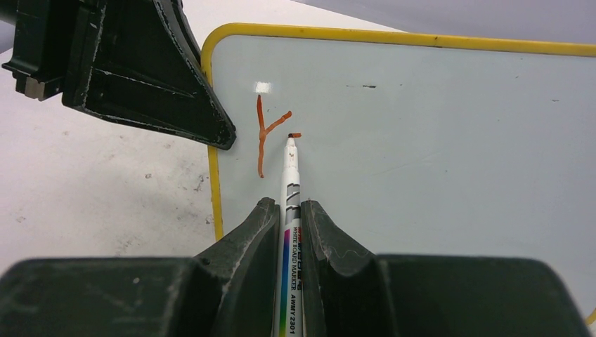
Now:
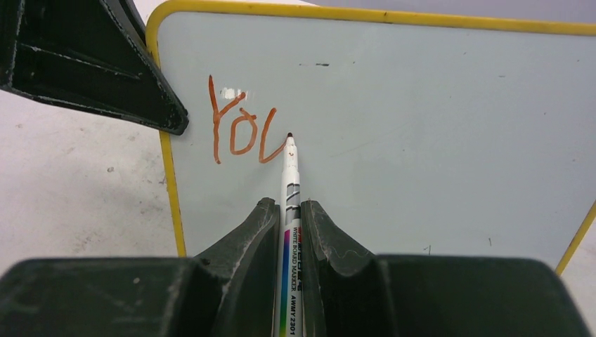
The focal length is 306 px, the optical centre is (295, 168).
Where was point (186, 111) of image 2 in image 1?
[234, 128]
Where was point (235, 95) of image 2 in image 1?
[282, 113]
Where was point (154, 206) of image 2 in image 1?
[190, 213]
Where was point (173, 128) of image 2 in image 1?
[222, 144]
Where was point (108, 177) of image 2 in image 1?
[146, 183]
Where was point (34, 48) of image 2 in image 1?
[105, 72]
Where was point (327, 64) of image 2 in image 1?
[374, 86]
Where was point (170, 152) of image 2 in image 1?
[216, 165]
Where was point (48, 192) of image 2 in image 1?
[92, 196]
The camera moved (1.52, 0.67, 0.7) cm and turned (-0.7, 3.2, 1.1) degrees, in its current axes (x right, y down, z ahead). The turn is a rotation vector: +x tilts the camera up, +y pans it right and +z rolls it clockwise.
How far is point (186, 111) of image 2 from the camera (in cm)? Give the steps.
Match in image 1: (234, 128)
Lens distortion: small
Without the rotation = (234, 128) rotated by (0.7, -3.2, -1.1) degrees = (215, 125)
Parallax in x = 215 - 186 = 29 px
Pixels from centre = 215 - 295 = -80 px
Depth = (focal length · move right - pixels from centre · move ahead) / parallax = (306 · 1.52 - (-80) · 0.7) / 29 = (465.12 - (-56)) / 29 = 521.12 / 29 = 18.0 cm
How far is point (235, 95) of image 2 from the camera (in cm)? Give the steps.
Match in image 1: (282, 113)
Lens distortion: small
Without the rotation = (282, 113) rotated by (0.7, -3.2, -1.1) degrees = (264, 109)
Parallax in x = 264 - 235 = 29 px
Pixels from centre = 264 - 295 = -31 px
Depth = (focal length · move right - pixels from centre · move ahead) / parallax = (306 · 1.52 - (-31) · 0.7) / 29 = (465.12 - (-21.7)) / 29 = 486.82 / 29 = 16.8 cm
